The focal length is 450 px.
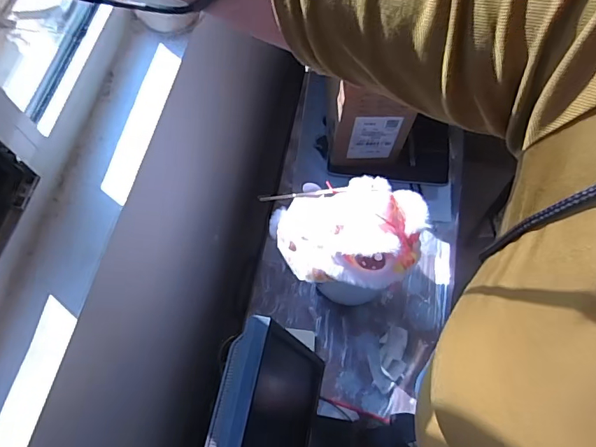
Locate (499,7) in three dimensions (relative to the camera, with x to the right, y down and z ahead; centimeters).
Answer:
(8.1, -8.7, 18.5)

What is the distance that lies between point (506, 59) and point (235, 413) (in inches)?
17.71

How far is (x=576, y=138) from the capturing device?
0.607 ft

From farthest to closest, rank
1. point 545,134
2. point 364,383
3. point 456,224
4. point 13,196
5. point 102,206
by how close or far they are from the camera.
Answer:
point 456,224 → point 364,383 → point 102,206 → point 13,196 → point 545,134

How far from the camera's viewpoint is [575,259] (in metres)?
0.191

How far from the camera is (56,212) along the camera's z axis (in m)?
0.631

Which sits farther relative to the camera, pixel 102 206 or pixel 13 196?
pixel 102 206

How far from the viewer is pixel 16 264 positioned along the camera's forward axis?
585mm

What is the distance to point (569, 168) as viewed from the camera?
0.627ft

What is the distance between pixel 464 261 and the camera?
1.503m

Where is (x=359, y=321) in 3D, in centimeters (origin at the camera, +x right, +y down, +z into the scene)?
(13.4, 21.5, 96.5)

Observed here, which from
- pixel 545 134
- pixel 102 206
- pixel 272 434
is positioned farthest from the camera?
pixel 272 434

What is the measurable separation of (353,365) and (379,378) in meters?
0.060

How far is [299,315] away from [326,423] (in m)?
0.232

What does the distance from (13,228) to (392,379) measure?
716mm

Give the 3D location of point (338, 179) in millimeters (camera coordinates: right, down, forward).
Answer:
(100, -107, 1115)

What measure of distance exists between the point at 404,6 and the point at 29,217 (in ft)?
1.906

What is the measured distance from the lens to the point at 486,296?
0.790ft

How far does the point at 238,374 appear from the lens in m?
0.529

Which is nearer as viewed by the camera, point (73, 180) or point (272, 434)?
point (73, 180)

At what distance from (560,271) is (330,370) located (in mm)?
784

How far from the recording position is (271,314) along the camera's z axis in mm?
990

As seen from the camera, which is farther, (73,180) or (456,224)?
(456,224)
